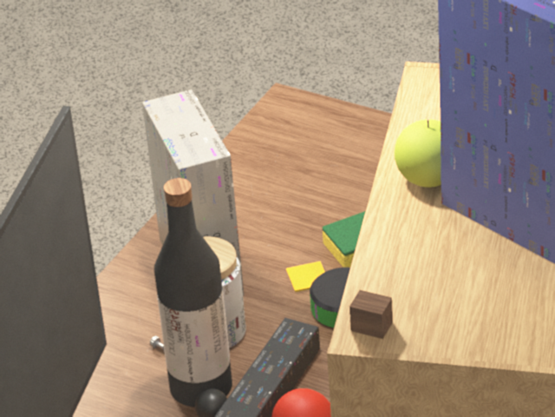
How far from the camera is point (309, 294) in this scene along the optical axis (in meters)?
2.566

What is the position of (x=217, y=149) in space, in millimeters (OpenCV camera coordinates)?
(-72, -70, 2446)

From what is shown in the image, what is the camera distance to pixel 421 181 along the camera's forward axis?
2.172 metres

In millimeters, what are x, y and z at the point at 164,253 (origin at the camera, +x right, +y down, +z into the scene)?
(-128, 50, 2308)

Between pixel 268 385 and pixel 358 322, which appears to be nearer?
pixel 358 322

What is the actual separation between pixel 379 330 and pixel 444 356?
0.070m

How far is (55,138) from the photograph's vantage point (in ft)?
6.782

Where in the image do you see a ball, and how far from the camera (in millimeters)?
(209, 402), 2372 millimeters

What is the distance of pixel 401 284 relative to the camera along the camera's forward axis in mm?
2077

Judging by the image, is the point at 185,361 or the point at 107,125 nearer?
the point at 185,361

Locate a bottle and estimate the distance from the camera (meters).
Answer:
(191, 303), 2.319 meters

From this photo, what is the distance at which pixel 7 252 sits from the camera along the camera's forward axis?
1968 mm

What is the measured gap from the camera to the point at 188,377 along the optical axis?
2391mm

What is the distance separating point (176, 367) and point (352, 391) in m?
0.410

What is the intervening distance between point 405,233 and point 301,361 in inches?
13.78

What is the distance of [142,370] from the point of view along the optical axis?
2476mm

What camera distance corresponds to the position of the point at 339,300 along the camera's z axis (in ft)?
8.207

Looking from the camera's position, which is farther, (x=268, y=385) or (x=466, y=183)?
(x=268, y=385)

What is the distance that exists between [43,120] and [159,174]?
1761 millimetres
